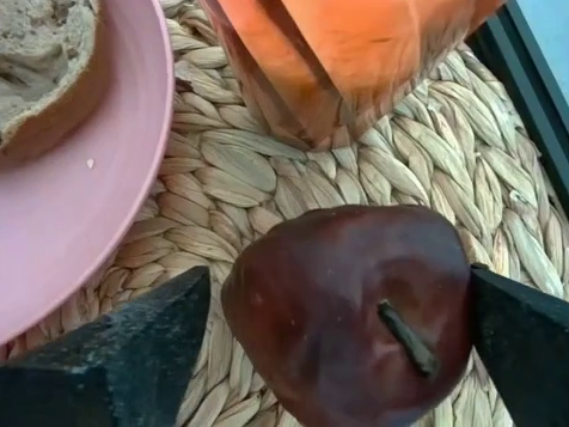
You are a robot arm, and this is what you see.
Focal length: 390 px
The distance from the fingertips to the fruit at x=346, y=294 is 28 millimeters.
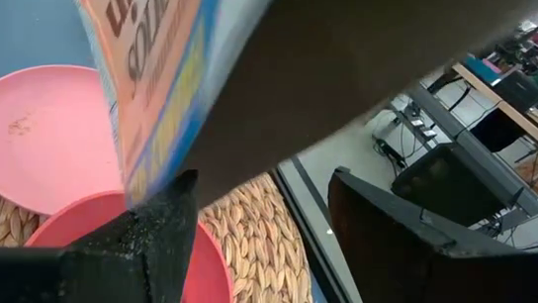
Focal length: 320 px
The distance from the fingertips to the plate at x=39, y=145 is 288 millimeters.
